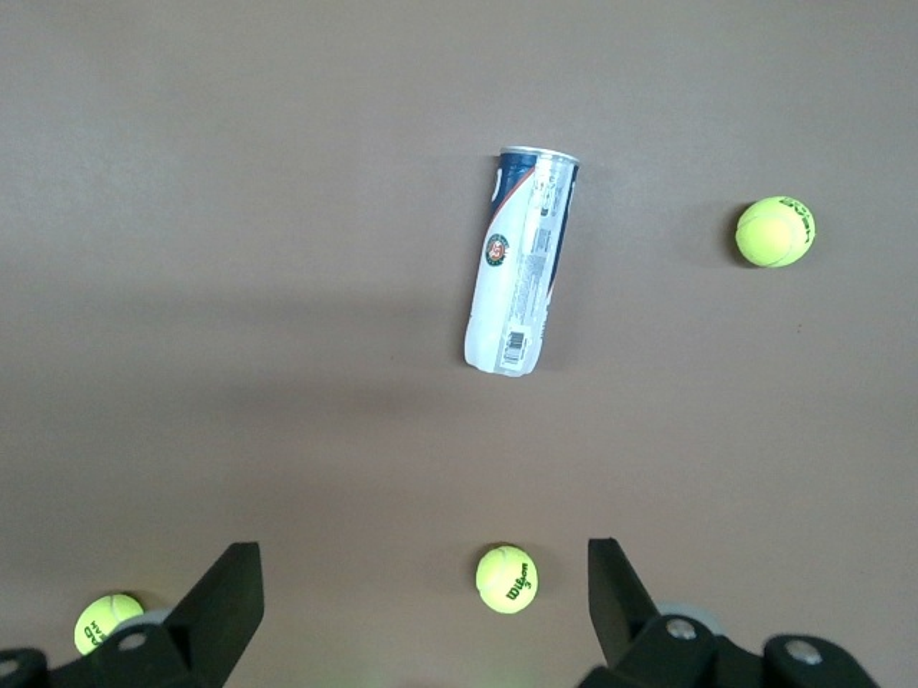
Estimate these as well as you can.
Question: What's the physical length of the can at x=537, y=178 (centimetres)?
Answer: about 20.7 centimetres

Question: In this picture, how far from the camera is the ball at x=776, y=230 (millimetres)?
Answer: about 510 millimetres

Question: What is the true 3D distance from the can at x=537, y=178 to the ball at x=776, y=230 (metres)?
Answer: about 0.229 metres

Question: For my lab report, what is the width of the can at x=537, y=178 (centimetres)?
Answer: about 7.1 centimetres

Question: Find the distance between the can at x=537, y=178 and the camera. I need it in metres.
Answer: about 0.493 metres

